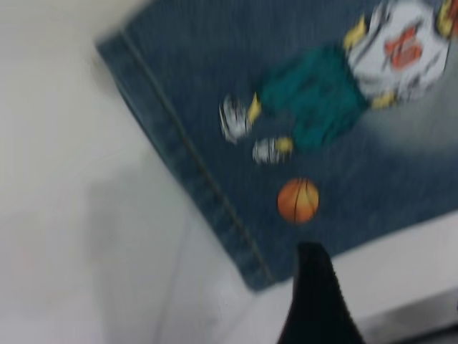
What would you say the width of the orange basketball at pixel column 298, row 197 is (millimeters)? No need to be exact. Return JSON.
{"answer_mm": 27}
